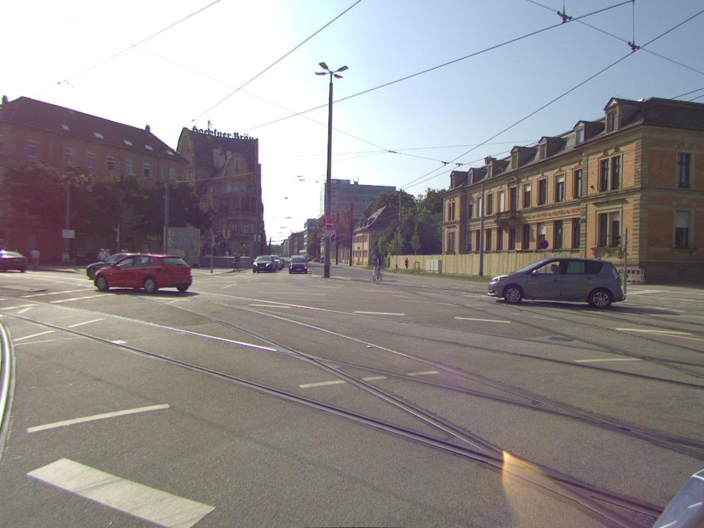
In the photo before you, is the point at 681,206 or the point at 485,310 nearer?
the point at 485,310

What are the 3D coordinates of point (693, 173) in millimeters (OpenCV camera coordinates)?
(24878, -6344, 31510)

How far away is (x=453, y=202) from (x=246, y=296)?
51.5 meters

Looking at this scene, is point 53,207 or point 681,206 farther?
point 53,207

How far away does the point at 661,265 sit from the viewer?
30755 mm

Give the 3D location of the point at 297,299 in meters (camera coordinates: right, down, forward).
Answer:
(-1.75, 1.11, 14.12)

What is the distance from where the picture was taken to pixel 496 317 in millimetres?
10893

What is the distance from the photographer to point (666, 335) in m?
8.64

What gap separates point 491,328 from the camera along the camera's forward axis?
30.4 ft

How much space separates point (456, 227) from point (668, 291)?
3842 cm

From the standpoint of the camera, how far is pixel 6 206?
164ft

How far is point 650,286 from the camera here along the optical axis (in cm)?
2608

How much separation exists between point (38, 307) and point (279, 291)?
788 cm

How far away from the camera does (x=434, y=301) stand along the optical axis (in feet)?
48.1

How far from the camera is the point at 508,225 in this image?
49051mm

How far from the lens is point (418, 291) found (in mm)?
19373

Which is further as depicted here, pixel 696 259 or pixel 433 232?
pixel 433 232

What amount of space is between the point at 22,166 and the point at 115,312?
151ft

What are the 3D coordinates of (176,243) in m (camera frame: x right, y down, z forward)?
(-18.78, -2.17, 46.97)

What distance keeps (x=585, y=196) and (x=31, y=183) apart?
51.4 metres

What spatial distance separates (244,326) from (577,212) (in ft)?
122

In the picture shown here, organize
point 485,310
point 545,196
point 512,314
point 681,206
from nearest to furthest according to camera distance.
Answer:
point 512,314, point 485,310, point 681,206, point 545,196

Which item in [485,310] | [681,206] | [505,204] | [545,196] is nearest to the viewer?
[485,310]
